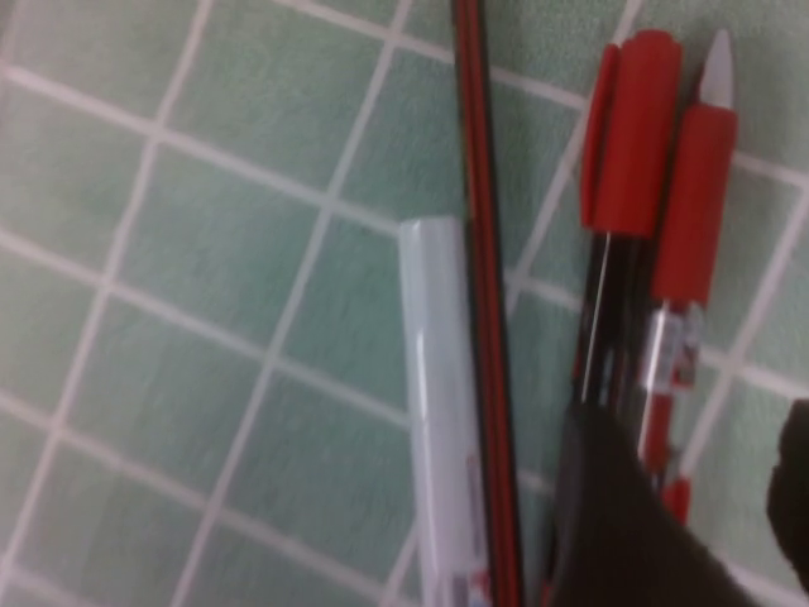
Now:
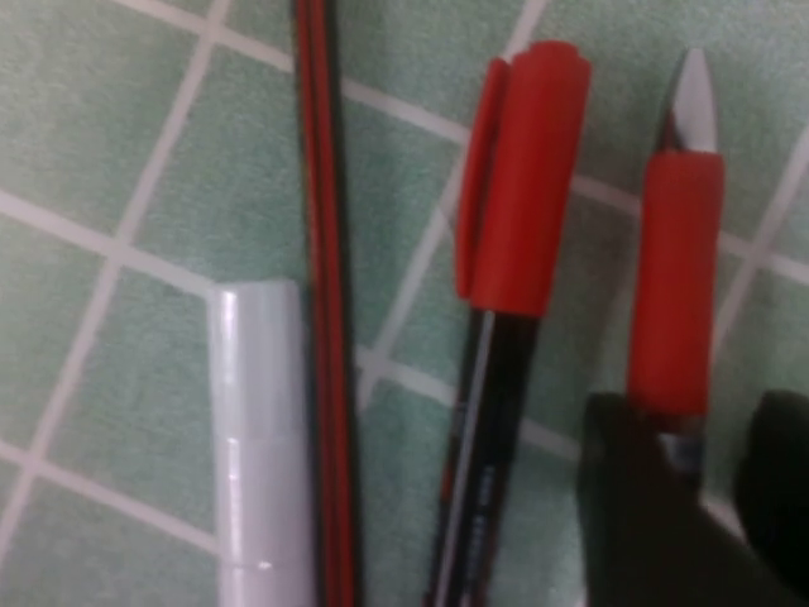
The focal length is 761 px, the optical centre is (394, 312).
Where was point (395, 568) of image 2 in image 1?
[536, 430]
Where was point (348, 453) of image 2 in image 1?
[500, 343]
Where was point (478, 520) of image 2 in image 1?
[603, 393]
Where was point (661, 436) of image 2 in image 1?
on the gripper
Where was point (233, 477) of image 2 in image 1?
[420, 357]
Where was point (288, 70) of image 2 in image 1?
[450, 62]
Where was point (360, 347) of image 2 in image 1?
[507, 267]
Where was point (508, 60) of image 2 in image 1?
[619, 45]
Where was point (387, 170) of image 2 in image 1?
[525, 132]
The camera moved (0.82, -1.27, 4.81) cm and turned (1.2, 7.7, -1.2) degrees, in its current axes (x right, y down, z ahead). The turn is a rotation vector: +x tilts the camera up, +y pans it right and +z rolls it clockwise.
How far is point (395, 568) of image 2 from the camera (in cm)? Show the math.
Same point in image 1: (536, 430)
Lens distortion: small
Without the rotation = (536, 430) rotated by (-1.2, -7.7, 1.2) degrees = (430, 446)
Parallax in y = 446 − 568 = -122 px
Pixels from centre = 446 − 312 = 134 px
Depth = (focal length × move down − pixels from centre × move ahead) ÷ parallax = (761 × (-1.27) − 134 × 4.81) ÷ (-122) = (-966.47 − 644.54) ÷ (-122) = -1611.01 ÷ (-122) = 13.2 cm
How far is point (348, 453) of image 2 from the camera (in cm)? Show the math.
Same point in image 1: (500, 343)
Lens distortion: small
Without the rotation = (500, 343) rotated by (-1.2, -7.7, 1.2) degrees = (396, 360)
Parallax in y = 360 − 453 = -93 px
Pixels from centre = 360 − 312 = 48 px
Depth = (focal length × move down − pixels from centre × move ahead) ÷ parallax = (761 × (-1.27) − 48 × 4.81) ÷ (-93) = (-966.47 − 230.88) ÷ (-93) = -1197.35 ÷ (-93) = 12.9 cm
